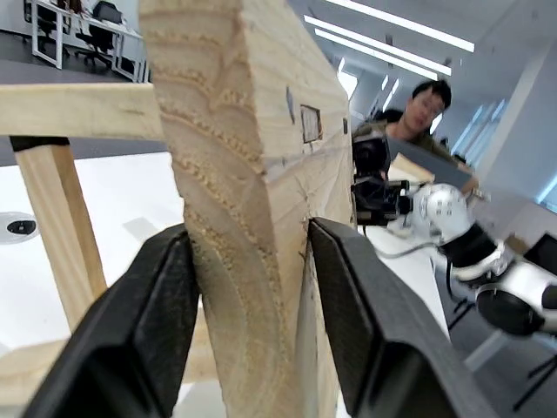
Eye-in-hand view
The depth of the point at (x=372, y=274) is 61 mm.
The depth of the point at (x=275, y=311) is 77 mm.
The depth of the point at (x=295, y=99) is 91 mm.
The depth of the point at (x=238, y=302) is 80 mm.
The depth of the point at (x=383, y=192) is 345 mm.
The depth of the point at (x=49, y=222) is 129 mm.
